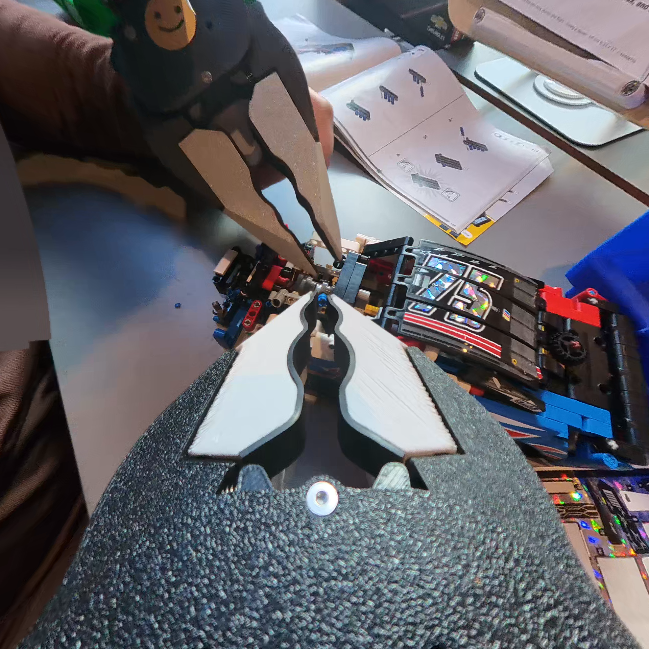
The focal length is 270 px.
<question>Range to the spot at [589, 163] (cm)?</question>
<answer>About 33.6 cm</answer>
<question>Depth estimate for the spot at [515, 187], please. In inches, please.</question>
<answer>About 12.2 in</answer>
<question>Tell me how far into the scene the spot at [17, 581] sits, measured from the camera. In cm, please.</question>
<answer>About 19.3 cm</answer>
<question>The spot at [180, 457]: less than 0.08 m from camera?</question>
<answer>Yes</answer>
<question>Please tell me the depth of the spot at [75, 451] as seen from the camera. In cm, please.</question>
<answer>About 18.0 cm</answer>
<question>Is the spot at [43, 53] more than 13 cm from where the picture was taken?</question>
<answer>Yes</answer>
